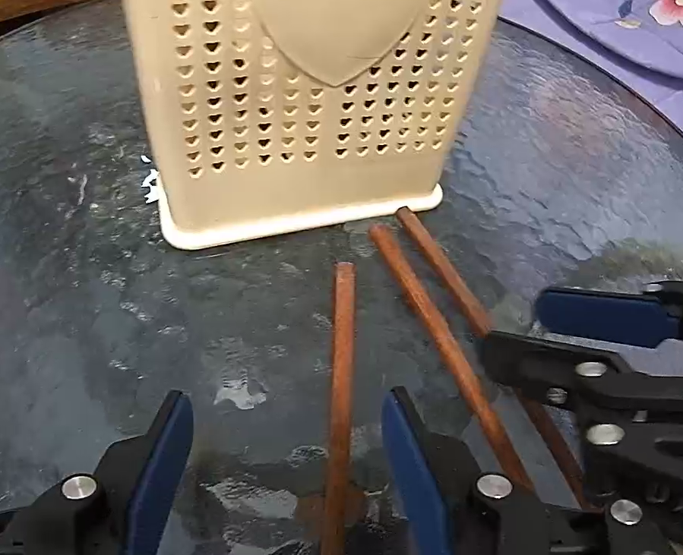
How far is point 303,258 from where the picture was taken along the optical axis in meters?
0.195

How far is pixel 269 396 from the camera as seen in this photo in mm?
153

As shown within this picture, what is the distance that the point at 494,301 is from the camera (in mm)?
193

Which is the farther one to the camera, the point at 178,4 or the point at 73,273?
the point at 73,273

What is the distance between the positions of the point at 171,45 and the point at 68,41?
336 mm

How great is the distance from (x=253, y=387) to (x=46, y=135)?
0.709 feet

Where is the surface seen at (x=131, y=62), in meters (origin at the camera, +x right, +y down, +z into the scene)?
(-0.160, -0.170, 0.310)

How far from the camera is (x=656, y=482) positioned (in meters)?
0.070

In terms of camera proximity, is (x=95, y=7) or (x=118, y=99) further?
(x=95, y=7)

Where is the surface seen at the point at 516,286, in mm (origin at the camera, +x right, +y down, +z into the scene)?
(79, 4, 200)

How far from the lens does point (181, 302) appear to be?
0.173 metres

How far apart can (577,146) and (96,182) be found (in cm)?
31.4

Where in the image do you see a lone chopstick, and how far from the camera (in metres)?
(340,413), 0.148 metres

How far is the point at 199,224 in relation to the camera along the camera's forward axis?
18.4 centimetres

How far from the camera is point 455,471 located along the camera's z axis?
0.283 feet

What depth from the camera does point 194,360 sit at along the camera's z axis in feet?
0.518

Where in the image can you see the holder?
(314, 63)

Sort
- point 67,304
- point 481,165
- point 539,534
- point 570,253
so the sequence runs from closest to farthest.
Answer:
point 539,534 < point 67,304 < point 570,253 < point 481,165

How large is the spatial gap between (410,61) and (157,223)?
0.129 meters
